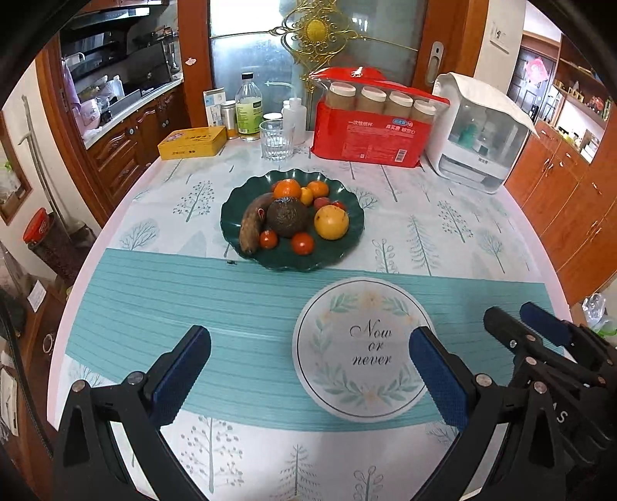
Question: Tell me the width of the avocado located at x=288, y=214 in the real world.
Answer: approximately 62 mm

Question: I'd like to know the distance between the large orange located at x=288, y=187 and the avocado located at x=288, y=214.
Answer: approximately 67 mm

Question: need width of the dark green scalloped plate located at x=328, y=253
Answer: approximately 241 mm

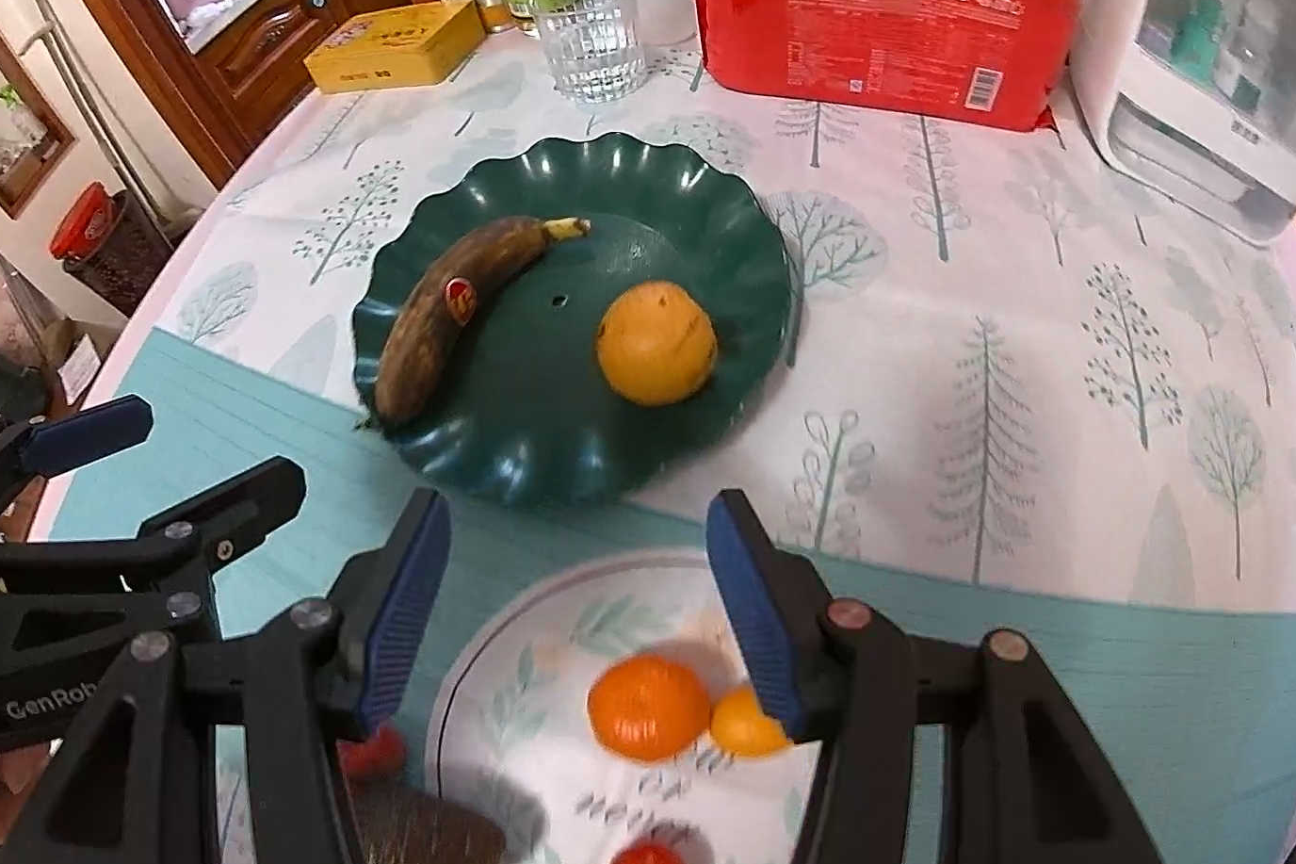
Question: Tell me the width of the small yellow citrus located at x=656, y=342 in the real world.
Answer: approximately 52 mm

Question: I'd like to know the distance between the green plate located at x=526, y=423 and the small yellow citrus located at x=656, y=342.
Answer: approximately 83 mm

